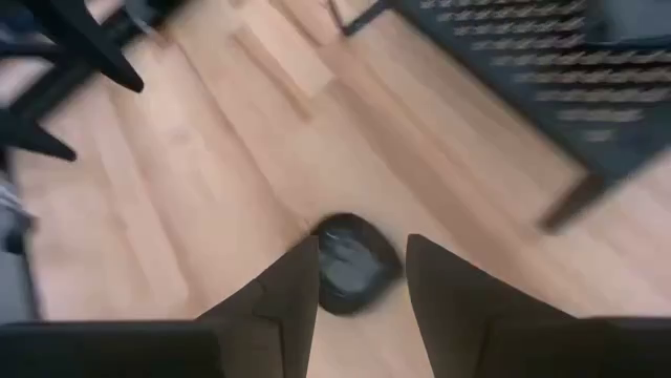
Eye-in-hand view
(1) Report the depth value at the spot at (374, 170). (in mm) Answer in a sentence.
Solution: The spot at (374, 170) lies at roughly 342mm from the camera.
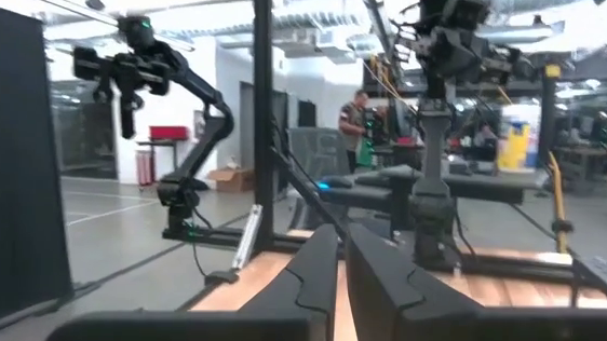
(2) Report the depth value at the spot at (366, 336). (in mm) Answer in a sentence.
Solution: The spot at (366, 336) lies at roughly 82mm from the camera.
